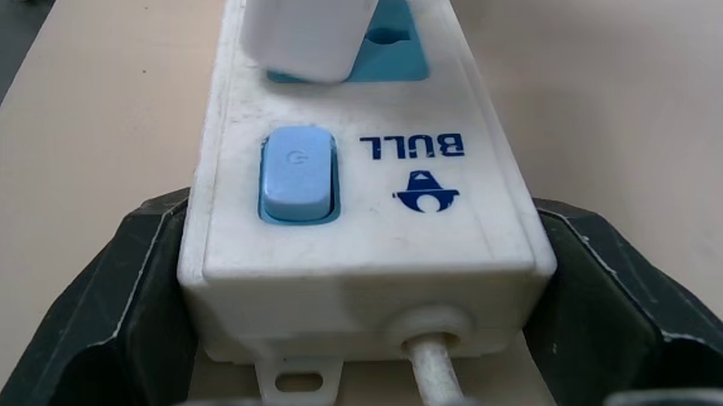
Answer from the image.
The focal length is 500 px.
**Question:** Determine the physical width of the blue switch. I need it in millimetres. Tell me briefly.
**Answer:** From the image, the width of the blue switch is estimated at 11 mm.

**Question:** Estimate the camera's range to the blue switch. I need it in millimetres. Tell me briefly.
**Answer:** The blue switch is at a depth of 78 mm.

